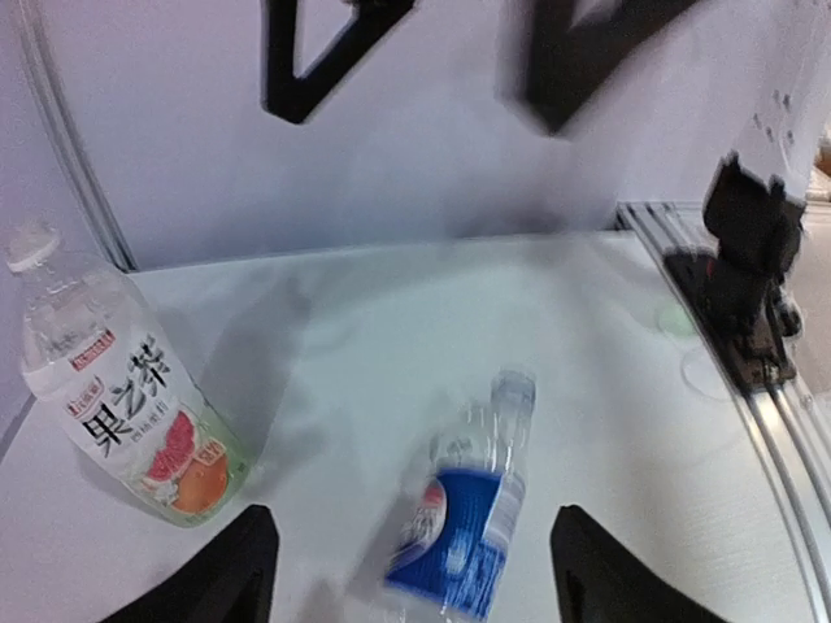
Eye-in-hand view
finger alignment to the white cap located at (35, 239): Left by 0.18m and up by 0.05m.
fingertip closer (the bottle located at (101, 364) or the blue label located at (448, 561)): The blue label.
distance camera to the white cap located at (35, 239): 0.15m.
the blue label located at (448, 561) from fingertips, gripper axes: Right by 0.02m, down by 0.10m and forward by 0.06m.
